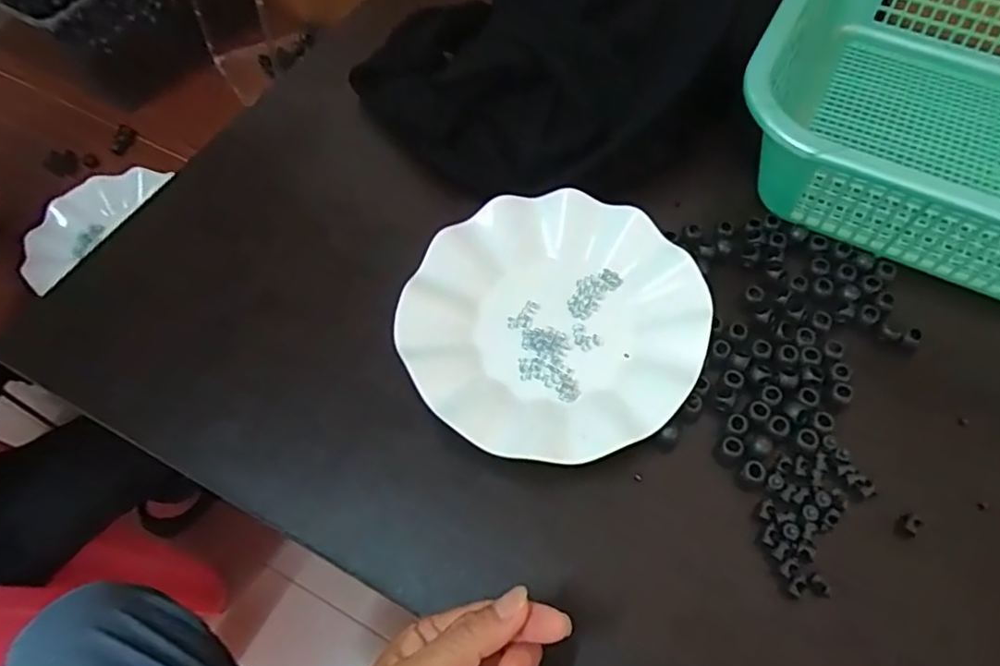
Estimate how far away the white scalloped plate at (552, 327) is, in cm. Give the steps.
Opposite edges: (392, 327), (710, 327)
Real size ≈ 20.1 cm
Size in the image = 710 - 392 = 318 px
Focal length ≈ 610 px
Depth = focal length · real size / size in the image = 610 · 20.1 / 318 = 38.6 cm
